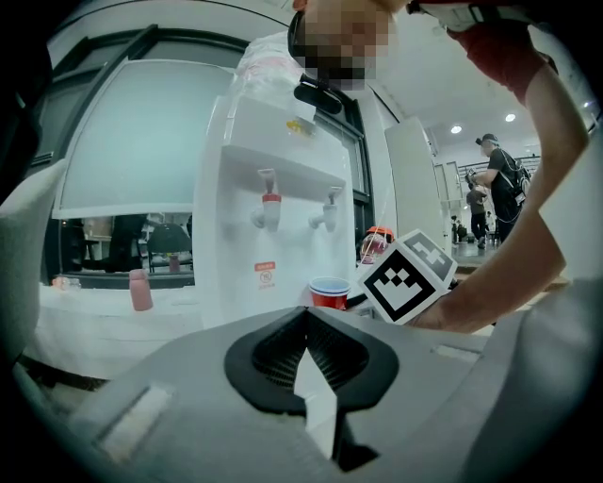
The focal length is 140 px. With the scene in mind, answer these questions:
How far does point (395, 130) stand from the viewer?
1.210 metres

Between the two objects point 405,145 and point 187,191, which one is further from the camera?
point 405,145

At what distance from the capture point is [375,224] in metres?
1.523

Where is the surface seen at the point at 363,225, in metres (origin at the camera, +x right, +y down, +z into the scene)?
(0.695, -0.162, 1.632)

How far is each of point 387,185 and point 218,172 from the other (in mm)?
1670

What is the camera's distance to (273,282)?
0.224m

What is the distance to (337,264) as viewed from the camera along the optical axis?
30.7 cm

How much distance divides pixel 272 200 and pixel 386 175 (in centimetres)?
166.1

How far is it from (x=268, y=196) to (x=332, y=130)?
5.403ft

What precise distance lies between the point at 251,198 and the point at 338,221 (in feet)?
0.617

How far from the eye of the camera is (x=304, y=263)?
26.2 cm

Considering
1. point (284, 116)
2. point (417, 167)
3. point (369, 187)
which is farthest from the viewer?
point (369, 187)

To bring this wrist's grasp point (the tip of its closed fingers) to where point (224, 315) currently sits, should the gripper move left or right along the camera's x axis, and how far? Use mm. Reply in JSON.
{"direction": "left", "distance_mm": 117}

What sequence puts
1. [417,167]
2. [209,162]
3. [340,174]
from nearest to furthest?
1. [209,162]
2. [340,174]
3. [417,167]

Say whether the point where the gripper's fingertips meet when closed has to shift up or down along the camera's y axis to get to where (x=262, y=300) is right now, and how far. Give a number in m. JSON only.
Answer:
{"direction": "down", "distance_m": 0.043}

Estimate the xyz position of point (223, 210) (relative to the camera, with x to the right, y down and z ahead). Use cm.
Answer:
(-10.6, -3.7, 16.9)

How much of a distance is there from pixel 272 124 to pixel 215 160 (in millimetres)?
108

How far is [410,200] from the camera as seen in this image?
1201mm

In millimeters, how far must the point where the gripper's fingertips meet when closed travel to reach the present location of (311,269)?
160

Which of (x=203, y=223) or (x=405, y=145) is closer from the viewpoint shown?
(x=203, y=223)

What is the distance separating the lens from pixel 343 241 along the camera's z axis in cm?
30.3

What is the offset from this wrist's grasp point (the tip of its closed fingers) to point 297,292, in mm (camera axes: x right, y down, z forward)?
(-22, 44, 140)

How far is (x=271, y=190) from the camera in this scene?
6.65 inches

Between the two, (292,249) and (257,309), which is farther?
(292,249)

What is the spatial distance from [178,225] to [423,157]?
6.671ft

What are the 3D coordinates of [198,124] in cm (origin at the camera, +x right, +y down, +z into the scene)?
(-66.4, -71.9, 61.5)

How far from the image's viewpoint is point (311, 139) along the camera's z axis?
0.229 m
